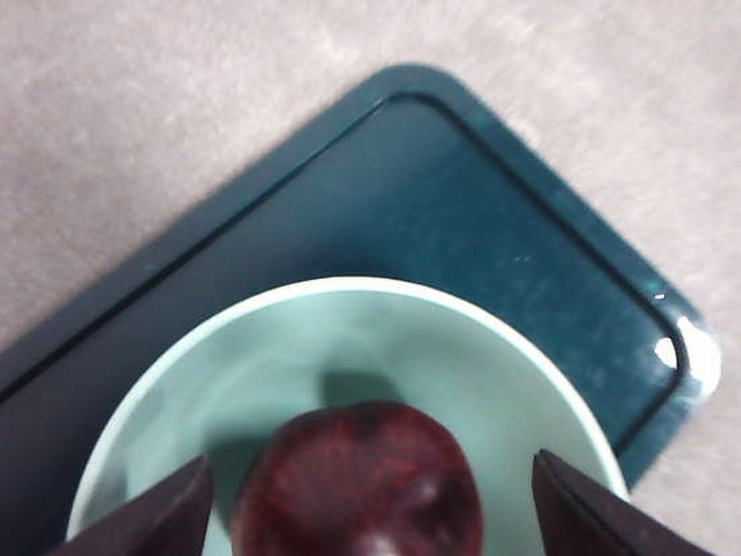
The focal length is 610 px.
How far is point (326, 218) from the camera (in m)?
0.213
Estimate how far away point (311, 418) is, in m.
0.151
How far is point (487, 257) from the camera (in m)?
0.218
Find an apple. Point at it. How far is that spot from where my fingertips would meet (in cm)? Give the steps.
Where the fingertips would meet: pixel (380, 471), depth ≈ 12.3 cm
Apple: pixel (357, 514), depth ≈ 12.7 cm
Forward = object depth - fingertip depth = 12.7 - 12.3 = 0.4 cm
Right of the fingertips ≈ -0.5 cm
Down from the fingertips ≈ 1.0 cm
Straight-line distance = √(forward² + right² + down²) = √(0.4² + (-0.5)² + 1.0²) = 1.2 cm
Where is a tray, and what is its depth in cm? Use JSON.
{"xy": [406, 182], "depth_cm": 22.2}
